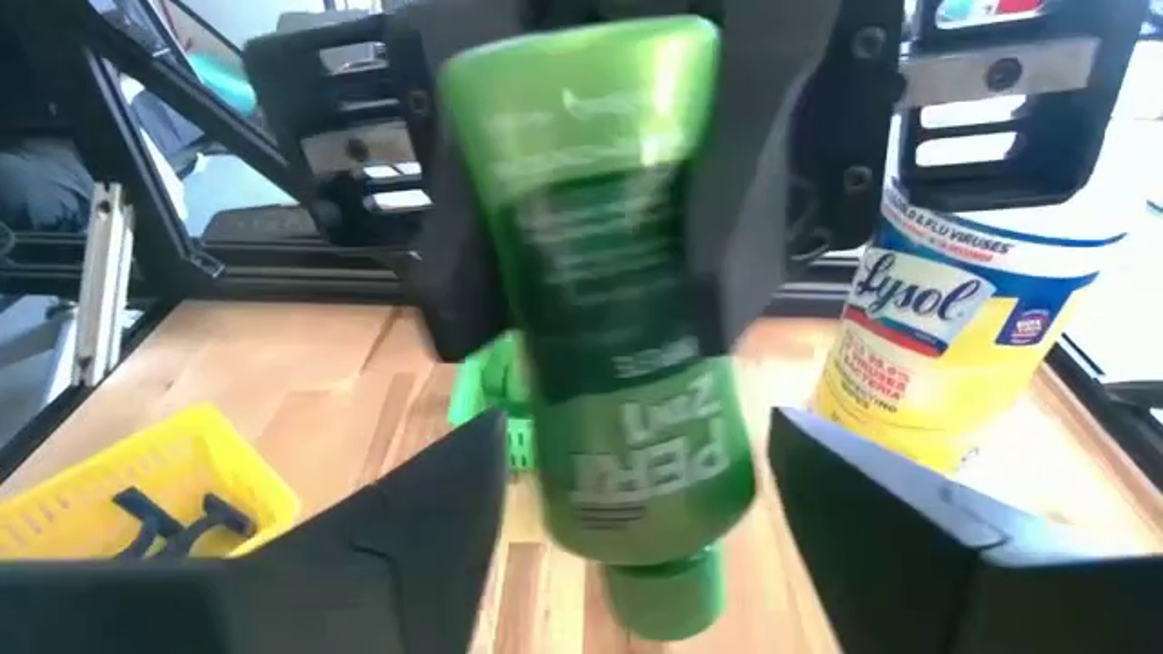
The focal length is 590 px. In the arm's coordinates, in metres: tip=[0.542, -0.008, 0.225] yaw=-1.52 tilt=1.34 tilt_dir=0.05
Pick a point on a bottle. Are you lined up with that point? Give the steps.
Bottle: pixel (609, 309)
Where the gripper would land if lowered straight down: (649, 426)
Error right in the picture ≈ -0.008 m
Error up in the picture ≈ -0.007 m (measured parallel to the ground, though from here the point appears above the landing spot)
Picture right, in the arm's axes = (cos(yaw), sin(yaw)) = (cos(-1.52), sin(-1.52)) = (0.051, -0.999)
Picture up, in the arm's axes = (-sin(yaw), cos(yaw)) = (0.999, 0.051)
Move = error right * picture right + error up * picture up = -0.008 * (0.051, -0.999) + (-0.007) * (0.999, 0.051) = (-0.007, 0.008) m
Goal = tip + move = (0.542, -0.008) + (-0.007, 0.008) = (0.535, 0.000) m
Distance to move = sqrt((-0.007)^2 + 0.008^2) = 0.011 m
Lined up (within 0.02 m)? 0.011 < 0.02, so yes
